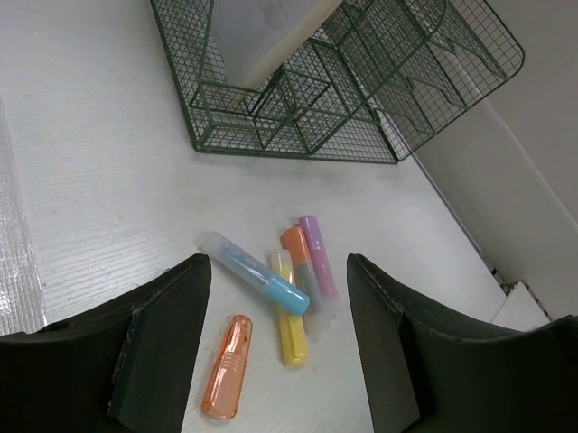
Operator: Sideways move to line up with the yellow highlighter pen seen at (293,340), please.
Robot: Right: 0.8 centimetres.
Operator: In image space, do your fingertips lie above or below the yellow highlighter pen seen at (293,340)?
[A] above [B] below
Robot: A
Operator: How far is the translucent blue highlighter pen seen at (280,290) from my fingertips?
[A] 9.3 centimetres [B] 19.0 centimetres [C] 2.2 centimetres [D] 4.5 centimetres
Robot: B
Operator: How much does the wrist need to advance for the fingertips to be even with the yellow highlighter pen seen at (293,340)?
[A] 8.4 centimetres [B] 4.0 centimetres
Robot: B
